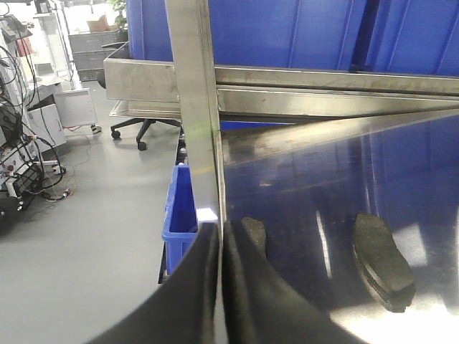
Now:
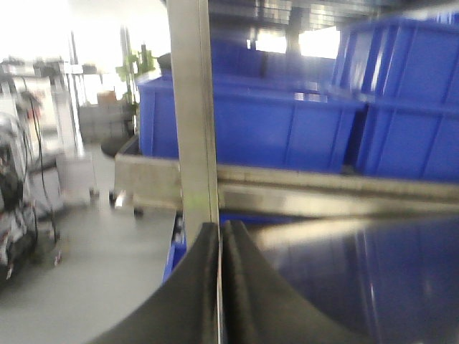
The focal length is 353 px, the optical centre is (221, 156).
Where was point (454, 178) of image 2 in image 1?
out of view
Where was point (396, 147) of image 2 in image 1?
[410, 41]
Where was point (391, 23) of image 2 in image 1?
out of view
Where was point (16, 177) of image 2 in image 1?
[13, 110]
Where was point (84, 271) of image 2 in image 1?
[93, 201]
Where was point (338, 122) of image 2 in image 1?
[347, 15]
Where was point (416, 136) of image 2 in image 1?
[433, 26]
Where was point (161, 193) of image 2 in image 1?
[156, 100]
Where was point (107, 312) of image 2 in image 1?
[118, 235]
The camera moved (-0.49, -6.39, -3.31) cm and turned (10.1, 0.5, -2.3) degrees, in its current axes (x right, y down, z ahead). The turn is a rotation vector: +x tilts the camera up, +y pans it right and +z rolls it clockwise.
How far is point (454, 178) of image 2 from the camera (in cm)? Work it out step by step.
Same point in image 1: out of view, so can't triangulate
Depth by eye ≈ 74.6 cm
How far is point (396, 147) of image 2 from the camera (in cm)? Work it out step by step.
Same point in image 1: (410, 41)
Lens distortion: small
Corrected for the turn = (410, 41) rotated by (-10.1, -0.5, 2.3) degrees = (402, 114)
Shift in y = 114 - 147 = -33 px
Pixels from centre = 114 - 156 = -42 px
Depth = (focal length * move down - pixels from centre * move ahead) / shift = (353 * (-6.39) - (-42) * (-3.31)) / (-33) = (-2255.67 - 139.02) / (-33) = -2394.69 / (-33) = 72.6 cm
